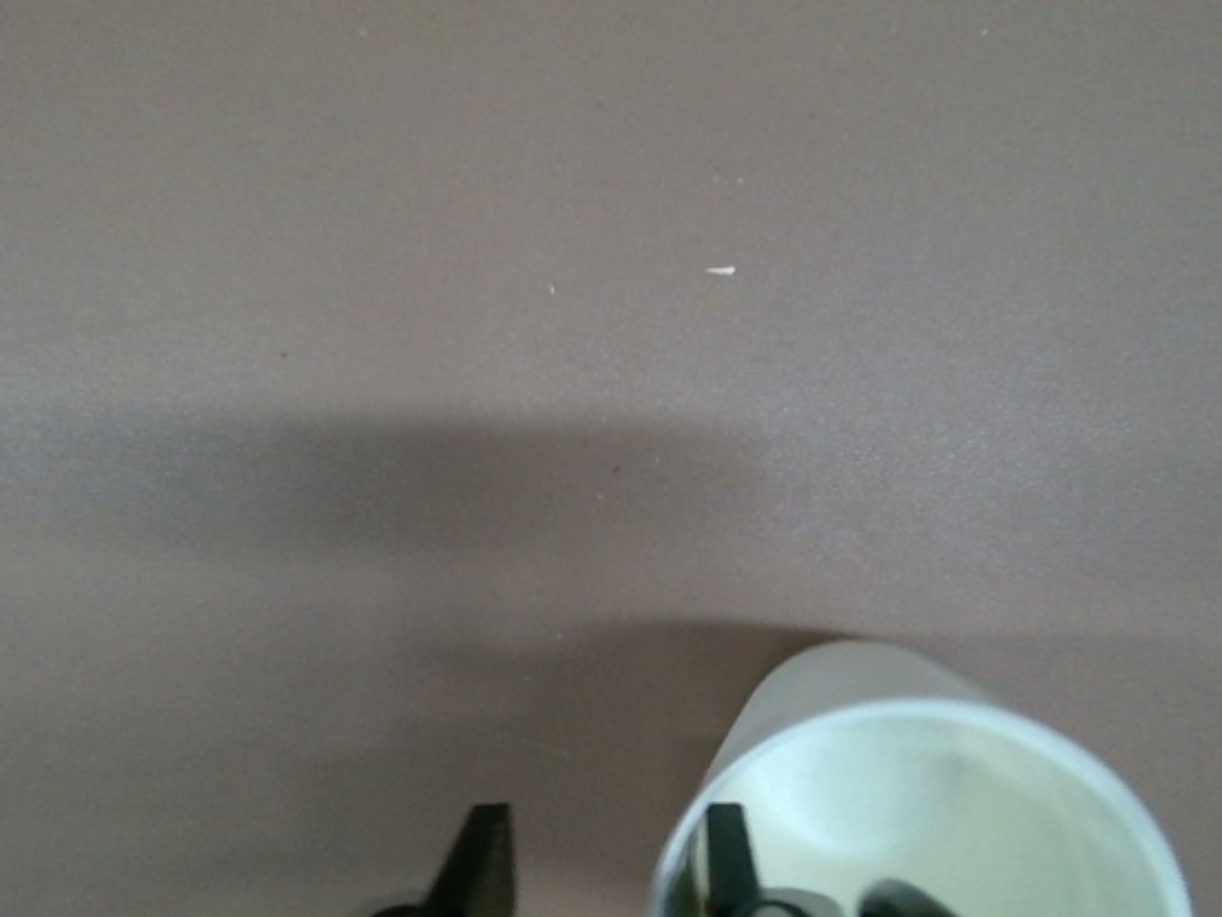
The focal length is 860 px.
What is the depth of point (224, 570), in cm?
20.3
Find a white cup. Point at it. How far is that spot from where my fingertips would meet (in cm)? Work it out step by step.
Where the fingertips would meet: pixel (599, 847), depth ≈ 16.4 cm
White cup: pixel (868, 765), depth ≈ 19.9 cm
Ahead = object depth − fingertip depth = 19.9 − 16.4 = 3.5 cm
Right of the fingertips ≈ 6.0 cm
Down from the fingertips ≈ -0.6 cm
Distance = √(ahead² + right² + down²) = √(3.5² + 6.0² + (-0.6)²) = 7.0 cm
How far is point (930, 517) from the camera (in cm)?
19.9
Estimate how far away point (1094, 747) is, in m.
0.20
